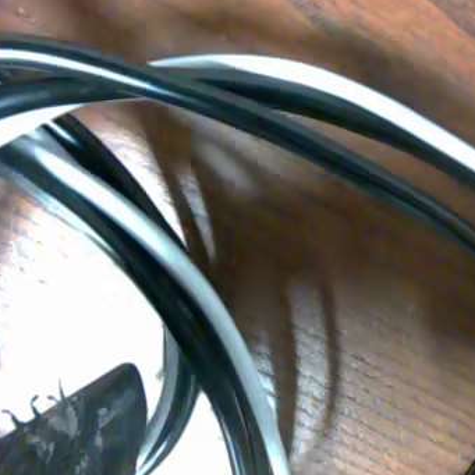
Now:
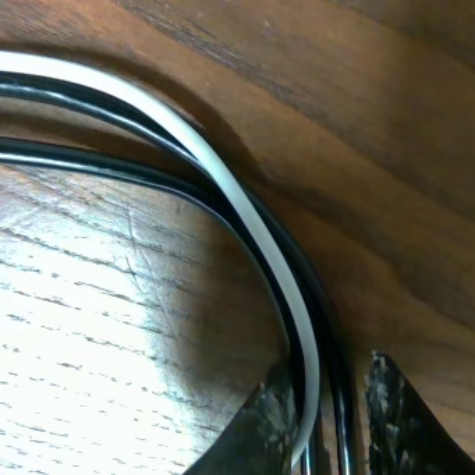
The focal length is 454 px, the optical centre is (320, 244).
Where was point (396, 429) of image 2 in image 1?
on the gripper
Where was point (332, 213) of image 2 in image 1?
out of view
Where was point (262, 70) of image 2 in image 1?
out of view
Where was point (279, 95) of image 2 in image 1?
out of view
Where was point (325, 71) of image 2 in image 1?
out of view
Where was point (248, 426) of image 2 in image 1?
on the gripper
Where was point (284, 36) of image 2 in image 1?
out of view
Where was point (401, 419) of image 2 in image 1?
on the gripper
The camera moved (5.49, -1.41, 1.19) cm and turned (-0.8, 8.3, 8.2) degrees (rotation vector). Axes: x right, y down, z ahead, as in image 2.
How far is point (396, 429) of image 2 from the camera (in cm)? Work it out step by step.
Same point in image 1: it moves with the camera, so can't triangulate
Depth by eye ≈ 7.4 cm
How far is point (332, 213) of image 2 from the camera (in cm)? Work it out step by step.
Same point in image 1: out of view, so can't triangulate
Depth by eye ≈ 9.0 cm
